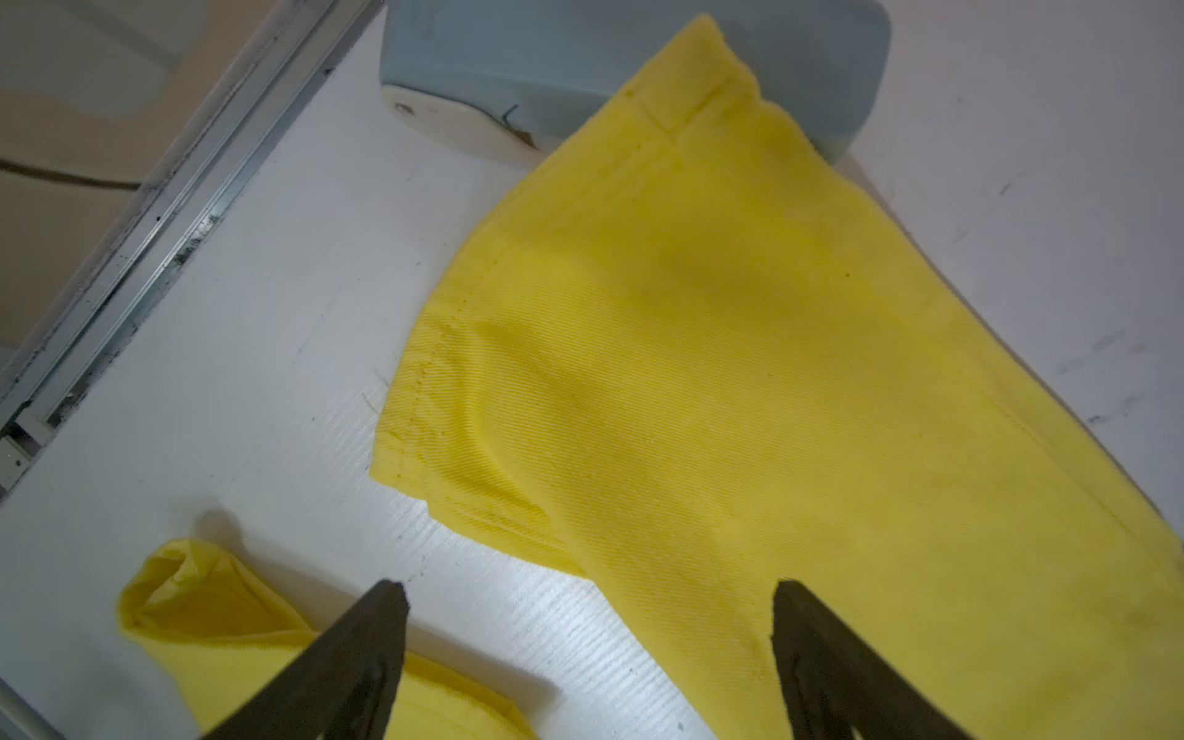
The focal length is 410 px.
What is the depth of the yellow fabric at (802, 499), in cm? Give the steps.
Actual span ≈ 17.7 cm
Edge pixels: (644, 645), (987, 332)
Apparent span = √((987 - 644)² + (645 - 332)²) = 464 px
Distance = focal length · actual span / apparent span = 410 · 17.7 / 464 = 15.6 cm
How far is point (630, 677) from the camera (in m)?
0.184
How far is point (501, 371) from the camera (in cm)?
15.8
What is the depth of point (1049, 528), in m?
0.166
